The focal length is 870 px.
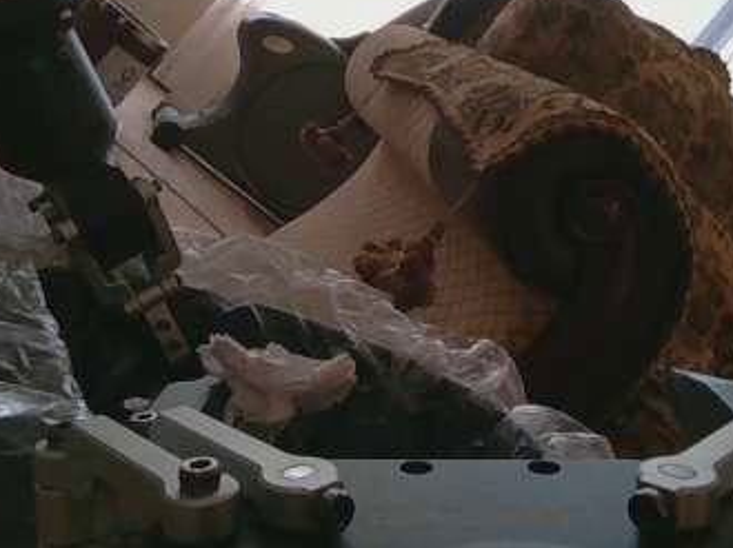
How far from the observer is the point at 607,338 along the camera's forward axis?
988mm

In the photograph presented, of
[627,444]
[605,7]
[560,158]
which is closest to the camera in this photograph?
[560,158]

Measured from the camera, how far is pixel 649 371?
1.016 m

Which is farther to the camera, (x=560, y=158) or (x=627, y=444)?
(x=627, y=444)

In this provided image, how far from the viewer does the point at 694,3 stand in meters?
3.524

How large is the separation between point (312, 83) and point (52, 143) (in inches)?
87.83

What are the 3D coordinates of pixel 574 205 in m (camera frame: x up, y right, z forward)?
(0.076, 0.227, 0.935)

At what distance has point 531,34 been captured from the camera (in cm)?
147.8

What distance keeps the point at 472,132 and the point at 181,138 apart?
5.298ft

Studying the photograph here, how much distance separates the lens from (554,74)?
4.857 ft

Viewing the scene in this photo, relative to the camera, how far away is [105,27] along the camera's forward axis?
6.617ft

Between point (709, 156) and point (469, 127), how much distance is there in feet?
2.769

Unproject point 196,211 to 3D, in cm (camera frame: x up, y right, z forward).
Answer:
(15.3, -40.3, 210.0)

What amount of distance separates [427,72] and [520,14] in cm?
37.4

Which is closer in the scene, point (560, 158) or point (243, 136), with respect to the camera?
point (560, 158)

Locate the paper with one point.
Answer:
[274, 376]

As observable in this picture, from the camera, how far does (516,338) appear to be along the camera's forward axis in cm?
100.0

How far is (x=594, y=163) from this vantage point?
912 millimetres
